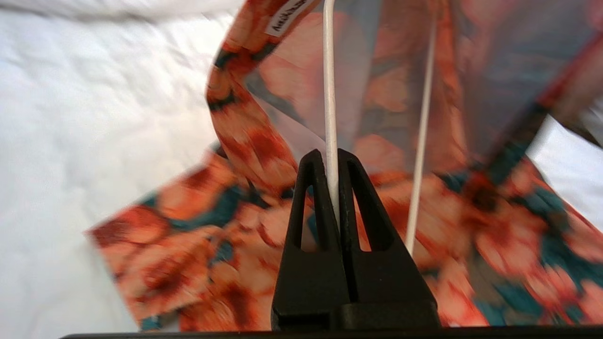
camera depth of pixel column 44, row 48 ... 566 millimetres
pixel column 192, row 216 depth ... 350 millimetres
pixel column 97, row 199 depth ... 362 millimetres
